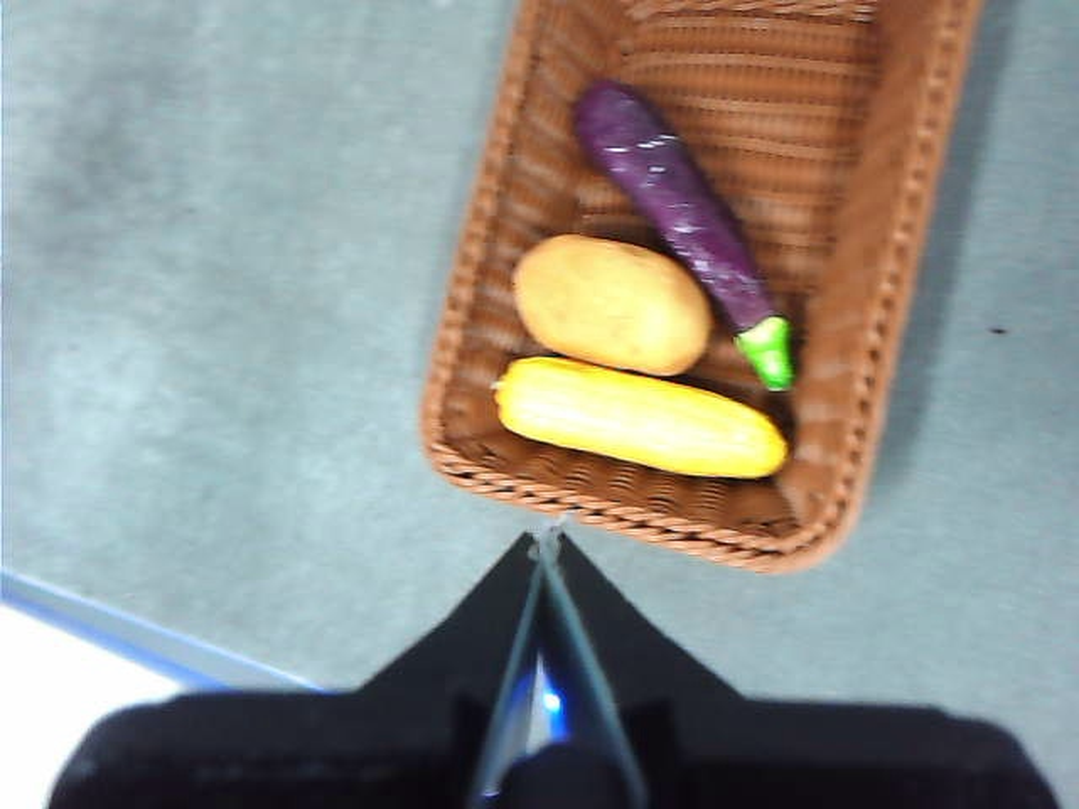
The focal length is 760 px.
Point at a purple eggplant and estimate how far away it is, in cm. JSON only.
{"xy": [673, 192], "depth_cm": 33.5}
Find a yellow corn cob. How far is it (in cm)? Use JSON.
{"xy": [641, 420], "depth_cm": 33.2}
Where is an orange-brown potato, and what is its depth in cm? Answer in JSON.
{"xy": [611, 304], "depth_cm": 32.0}
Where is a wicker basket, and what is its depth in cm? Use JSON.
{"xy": [877, 253], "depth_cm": 30.4}
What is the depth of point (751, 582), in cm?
36.1
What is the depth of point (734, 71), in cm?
38.1
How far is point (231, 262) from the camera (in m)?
0.470
